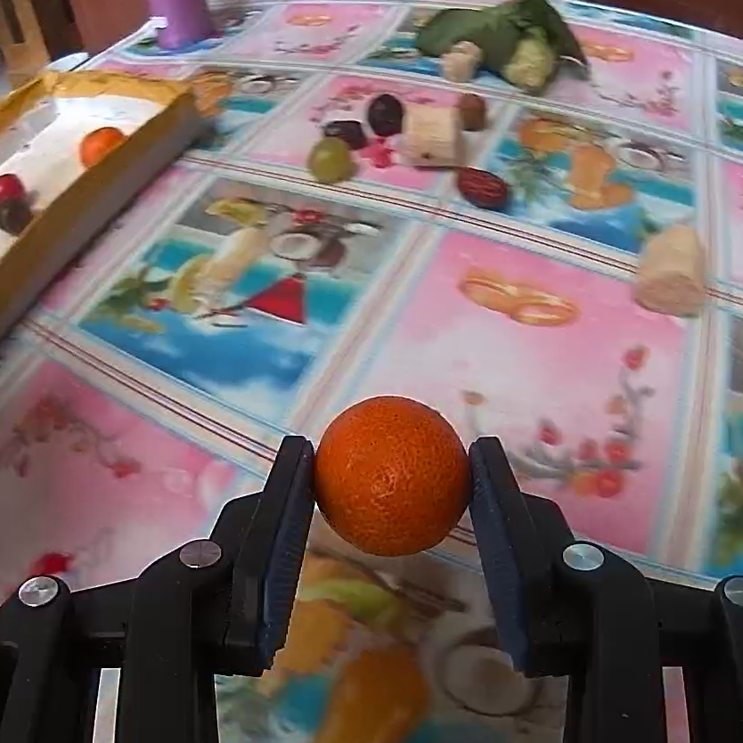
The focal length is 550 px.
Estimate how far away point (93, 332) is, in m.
0.238
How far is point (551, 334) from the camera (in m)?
0.221
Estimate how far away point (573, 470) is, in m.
0.180
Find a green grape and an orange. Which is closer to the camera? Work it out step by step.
Green grape: pixel (329, 159), depth: about 28.8 cm
Orange: pixel (391, 486), depth: about 10.4 cm
Compare the depths: 10.4 < 28.8
Answer: orange
